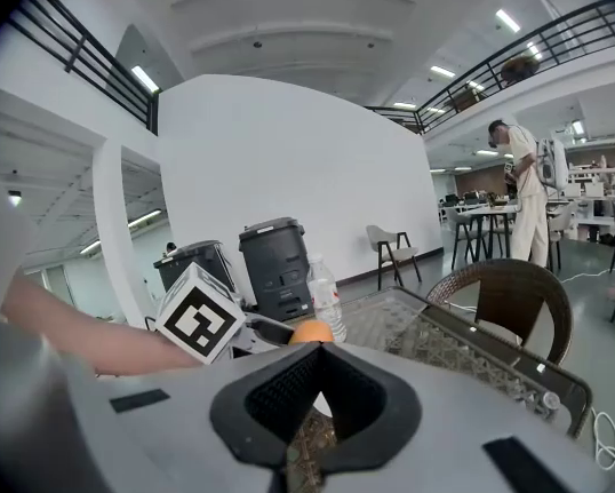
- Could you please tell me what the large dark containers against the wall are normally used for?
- Holding rubbish
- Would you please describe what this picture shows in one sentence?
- A gripper's view of a spacious indoor room with a glass-topped woven table, a clear plastic bottle, chairs, dark bins by a wall and a person standing in the background.
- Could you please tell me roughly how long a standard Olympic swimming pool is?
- An Olympic swimming pool is 50 metres long.
- Estimate the true distance between the orange at (312, 331) and the wicker table at (462, 350). Reply in plain English.
- About 0.31 m.
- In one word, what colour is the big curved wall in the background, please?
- White
- I want to know how far the wicker table at (462, 350) is from the camera. Reply in plain English.
- Estimated at 0.23 m.
